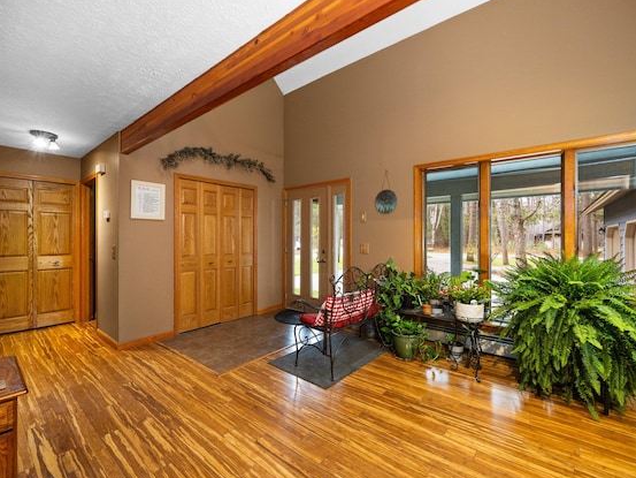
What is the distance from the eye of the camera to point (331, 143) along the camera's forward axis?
452 centimetres

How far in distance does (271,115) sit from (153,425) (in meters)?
4.50

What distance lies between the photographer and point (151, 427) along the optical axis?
207cm

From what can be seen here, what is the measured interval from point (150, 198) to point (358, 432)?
333 centimetres

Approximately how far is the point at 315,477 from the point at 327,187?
3.60m

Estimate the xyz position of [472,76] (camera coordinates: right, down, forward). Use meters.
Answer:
(1.69, -1.77, 3.24)

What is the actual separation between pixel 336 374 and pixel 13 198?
4681mm

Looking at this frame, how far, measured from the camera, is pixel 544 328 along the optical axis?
86.3 inches

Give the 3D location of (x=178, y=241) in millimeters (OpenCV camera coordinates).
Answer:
(-1762, 31, 3938)

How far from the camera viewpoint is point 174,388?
102 inches

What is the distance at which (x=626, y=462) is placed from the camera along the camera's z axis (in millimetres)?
1628

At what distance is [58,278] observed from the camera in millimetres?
4481

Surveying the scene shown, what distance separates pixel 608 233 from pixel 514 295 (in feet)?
4.02

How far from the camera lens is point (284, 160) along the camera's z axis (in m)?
5.24

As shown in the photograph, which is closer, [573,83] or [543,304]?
[543,304]

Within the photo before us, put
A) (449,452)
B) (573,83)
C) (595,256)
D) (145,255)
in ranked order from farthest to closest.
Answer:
(145,255) → (573,83) → (595,256) → (449,452)

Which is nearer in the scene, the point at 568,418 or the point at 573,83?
the point at 568,418

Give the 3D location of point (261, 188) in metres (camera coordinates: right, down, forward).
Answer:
(-0.89, -0.81, 4.91)

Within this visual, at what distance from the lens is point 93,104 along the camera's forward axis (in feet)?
9.32

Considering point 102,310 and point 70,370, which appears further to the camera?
point 102,310

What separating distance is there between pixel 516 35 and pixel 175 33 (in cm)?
316

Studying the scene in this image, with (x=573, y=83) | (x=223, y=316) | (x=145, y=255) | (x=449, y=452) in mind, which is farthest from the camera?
(x=223, y=316)

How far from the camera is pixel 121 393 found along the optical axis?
99.2 inches
